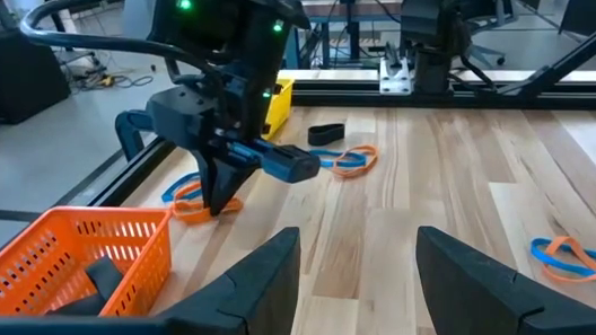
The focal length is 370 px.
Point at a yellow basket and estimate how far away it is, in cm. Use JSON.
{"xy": [280, 104], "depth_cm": 53.0}
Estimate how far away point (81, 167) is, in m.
2.171
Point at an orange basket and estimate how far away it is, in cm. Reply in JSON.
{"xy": [32, 279], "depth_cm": 28.6}
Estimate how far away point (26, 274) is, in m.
0.283
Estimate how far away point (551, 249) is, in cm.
30.6
